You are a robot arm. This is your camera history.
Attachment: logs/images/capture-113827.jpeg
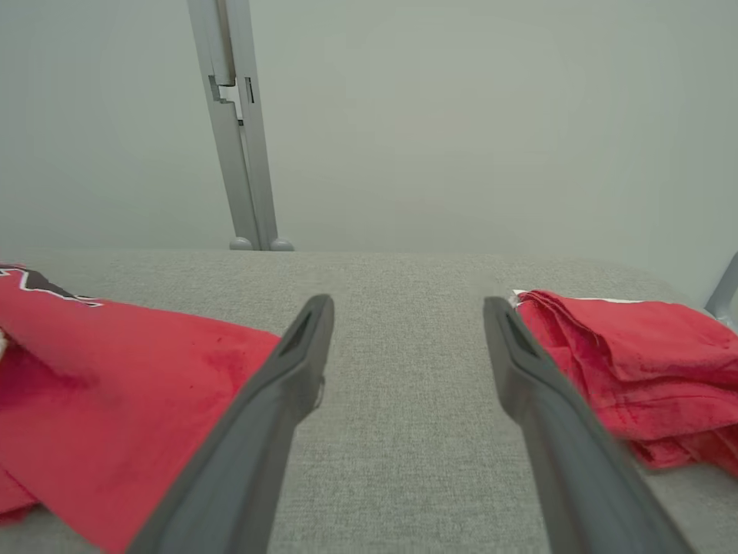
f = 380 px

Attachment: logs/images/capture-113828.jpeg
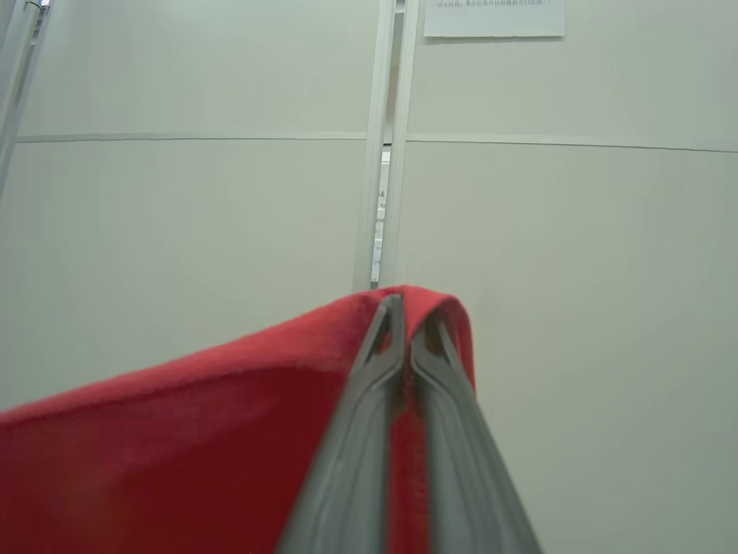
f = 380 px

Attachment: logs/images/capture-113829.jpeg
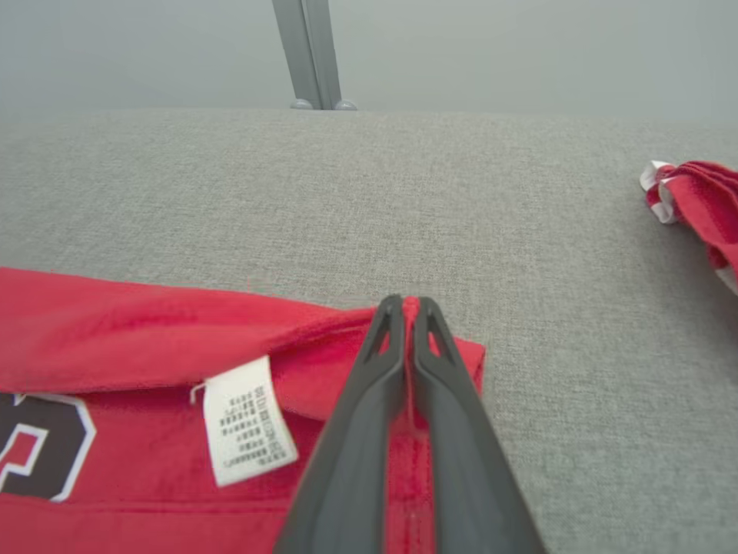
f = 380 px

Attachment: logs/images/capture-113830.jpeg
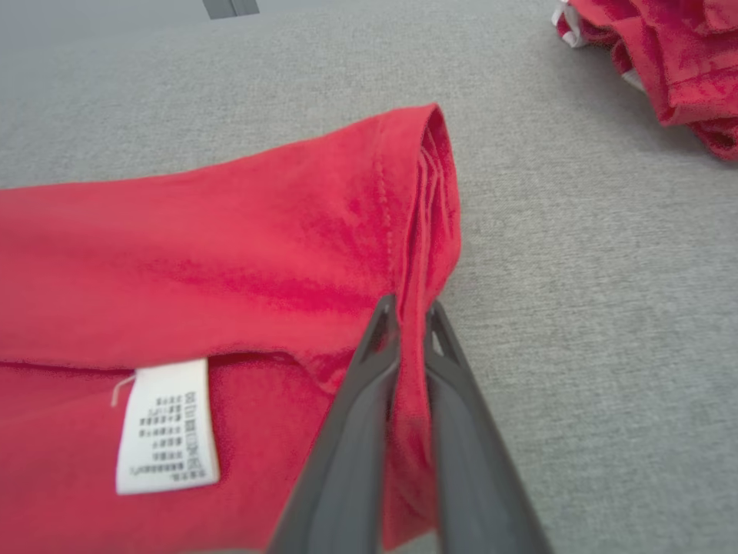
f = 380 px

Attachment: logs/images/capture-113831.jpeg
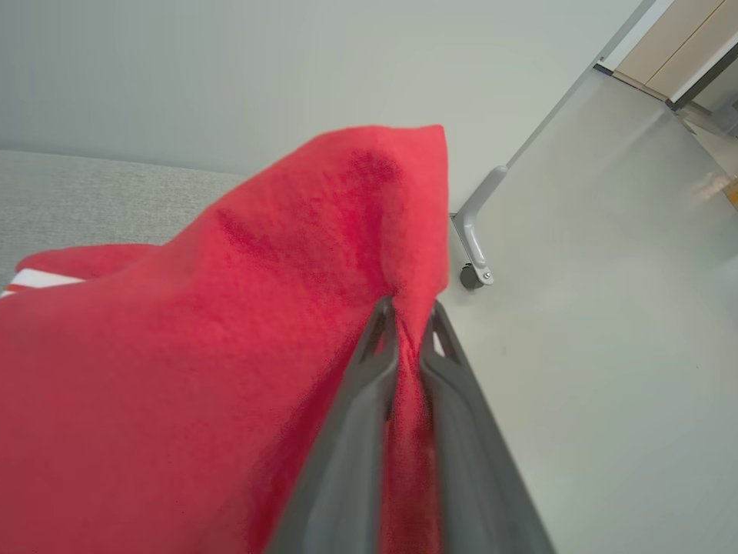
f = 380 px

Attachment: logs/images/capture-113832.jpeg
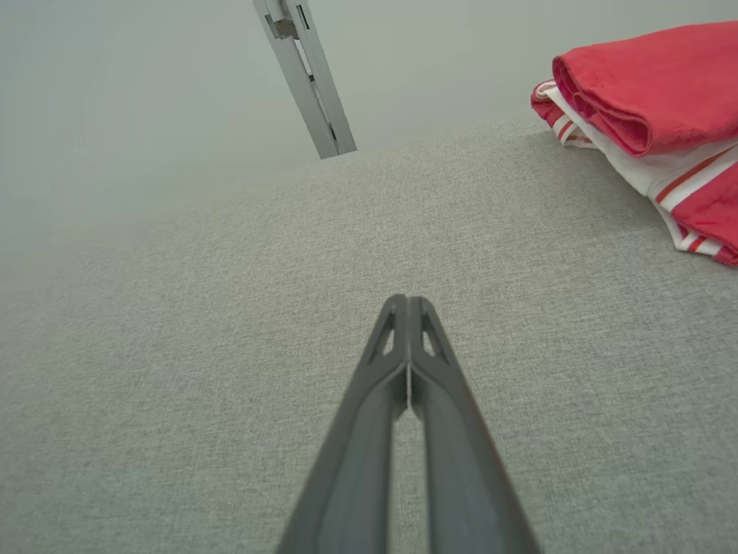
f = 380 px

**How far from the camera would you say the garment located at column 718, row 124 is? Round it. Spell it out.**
sixteen centimetres

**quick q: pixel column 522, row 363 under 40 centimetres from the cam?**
yep

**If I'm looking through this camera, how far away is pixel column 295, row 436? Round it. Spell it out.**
eighteen centimetres

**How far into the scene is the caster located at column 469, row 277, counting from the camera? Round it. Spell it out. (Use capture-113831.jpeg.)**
ninety-one centimetres

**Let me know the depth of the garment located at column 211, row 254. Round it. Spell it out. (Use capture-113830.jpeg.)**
fourteen centimetres

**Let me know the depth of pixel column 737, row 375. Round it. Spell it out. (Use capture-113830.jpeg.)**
eleven centimetres

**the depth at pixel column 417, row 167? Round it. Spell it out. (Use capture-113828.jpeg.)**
seventy-seven centimetres

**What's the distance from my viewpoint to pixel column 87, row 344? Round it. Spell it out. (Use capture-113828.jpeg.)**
eighty centimetres

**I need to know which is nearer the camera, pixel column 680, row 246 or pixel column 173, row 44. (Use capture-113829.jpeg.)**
pixel column 680, row 246

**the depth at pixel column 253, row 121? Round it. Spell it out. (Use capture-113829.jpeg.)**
thirty-two centimetres

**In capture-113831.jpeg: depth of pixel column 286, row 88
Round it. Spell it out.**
fifty-six centimetres

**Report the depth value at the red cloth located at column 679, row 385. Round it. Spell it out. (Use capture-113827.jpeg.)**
eighteen centimetres

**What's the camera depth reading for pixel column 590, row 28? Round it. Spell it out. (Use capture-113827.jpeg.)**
fifty-two centimetres

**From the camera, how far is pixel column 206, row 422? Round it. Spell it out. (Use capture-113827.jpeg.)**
nineteen centimetres

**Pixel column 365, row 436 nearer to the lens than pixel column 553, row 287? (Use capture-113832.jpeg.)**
yep

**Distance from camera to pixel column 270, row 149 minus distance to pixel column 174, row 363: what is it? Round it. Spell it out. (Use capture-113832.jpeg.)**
fifty-one centimetres

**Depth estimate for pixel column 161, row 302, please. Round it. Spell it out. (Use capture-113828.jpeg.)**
seventy-seven centimetres

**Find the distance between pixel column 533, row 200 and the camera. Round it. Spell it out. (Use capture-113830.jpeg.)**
fifteen centimetres

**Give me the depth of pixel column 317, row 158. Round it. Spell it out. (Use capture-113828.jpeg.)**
seventy-five centimetres

